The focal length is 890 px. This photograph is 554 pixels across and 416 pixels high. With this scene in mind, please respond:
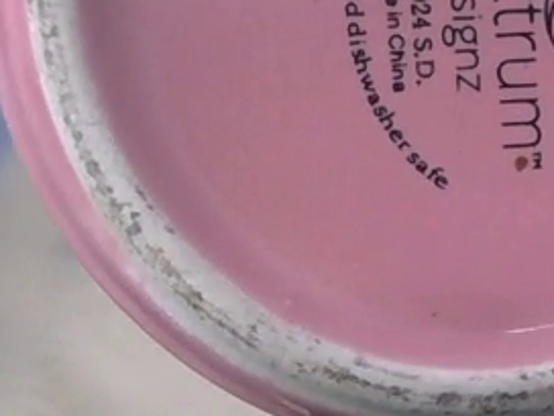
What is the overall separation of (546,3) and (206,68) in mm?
32

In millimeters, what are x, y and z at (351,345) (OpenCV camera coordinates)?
(7, 13, 82)

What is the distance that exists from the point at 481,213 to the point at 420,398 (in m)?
0.018

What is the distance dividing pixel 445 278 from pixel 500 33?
0.023 m

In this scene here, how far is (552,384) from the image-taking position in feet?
0.262

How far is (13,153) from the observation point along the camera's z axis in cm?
74.6

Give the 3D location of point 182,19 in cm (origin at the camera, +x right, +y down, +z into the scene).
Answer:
(-0.8, -1.7, 8.5)

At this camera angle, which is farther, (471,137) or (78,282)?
(78,282)

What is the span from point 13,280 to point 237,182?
618 millimetres

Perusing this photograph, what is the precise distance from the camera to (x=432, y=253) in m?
0.082

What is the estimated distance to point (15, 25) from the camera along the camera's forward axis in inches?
3.37

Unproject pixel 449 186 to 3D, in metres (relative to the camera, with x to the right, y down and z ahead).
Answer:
(0.016, -0.002, 0.082)

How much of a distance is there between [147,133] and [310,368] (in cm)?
2.5

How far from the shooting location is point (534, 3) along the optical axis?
80 mm

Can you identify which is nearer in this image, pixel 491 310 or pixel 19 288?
pixel 491 310

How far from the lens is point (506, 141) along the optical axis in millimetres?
81

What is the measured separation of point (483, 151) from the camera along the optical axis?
0.268ft

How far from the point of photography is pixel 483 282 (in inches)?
3.21

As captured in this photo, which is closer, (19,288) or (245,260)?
(245,260)

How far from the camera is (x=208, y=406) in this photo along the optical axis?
20.29 inches
